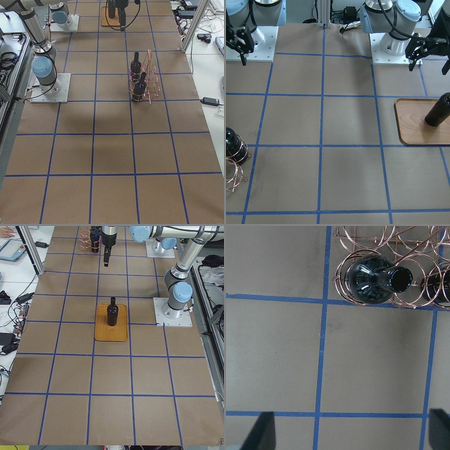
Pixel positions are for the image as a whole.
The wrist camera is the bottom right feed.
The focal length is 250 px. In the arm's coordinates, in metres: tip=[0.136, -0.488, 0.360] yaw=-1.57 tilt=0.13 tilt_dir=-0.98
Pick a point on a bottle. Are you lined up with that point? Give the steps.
Bottle: pixel (373, 279)
Spot straight below the gripper: (319, 346)
Offset right in the image ≈ 0.062 m
Offset up in the image ≈ 0.109 m
Image right, in the arm's axes = (cos(yaw), sin(yaw)) = (cos(-1.57), sin(-1.57)) = (0.001, -1.000)
Image up, in the arm's axes = (-sin(yaw), cos(yaw)) = (1.000, 0.001)
Move = offset right × image right + offset up × image up = 0.062 × (0.001, -1.000) + 0.109 × (1.000, 0.001) = (0.109, -0.062) m
New position = tip + move = (0.136, -0.488) + (0.109, -0.062) = (0.245, -0.550) m
Length of the move = √(0.109² + (-0.062)²) = 0.125 m
Lined up (within 0.02 m)? 0.125 ≥ 0.02, so no
